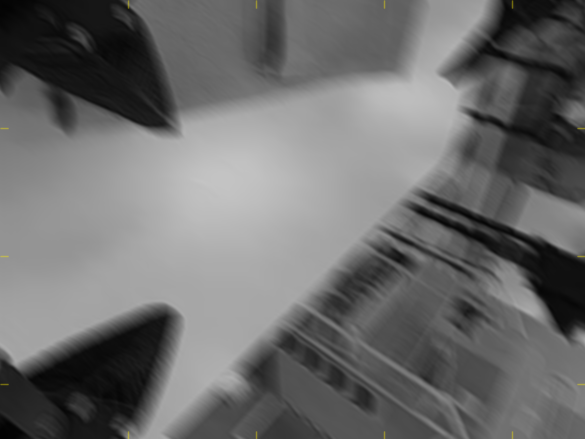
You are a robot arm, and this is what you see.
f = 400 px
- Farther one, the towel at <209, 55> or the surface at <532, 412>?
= surface at <532, 412>
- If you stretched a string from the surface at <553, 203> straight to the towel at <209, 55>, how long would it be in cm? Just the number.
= 916
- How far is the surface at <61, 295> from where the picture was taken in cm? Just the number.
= 33
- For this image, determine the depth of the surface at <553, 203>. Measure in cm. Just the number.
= 770
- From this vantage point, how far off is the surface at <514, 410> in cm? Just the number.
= 166
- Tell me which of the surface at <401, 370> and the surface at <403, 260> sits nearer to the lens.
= surface at <401, 370>
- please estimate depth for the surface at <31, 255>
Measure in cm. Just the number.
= 30
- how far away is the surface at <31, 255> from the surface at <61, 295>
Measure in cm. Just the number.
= 5
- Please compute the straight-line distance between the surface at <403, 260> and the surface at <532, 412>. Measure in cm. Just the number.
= 126
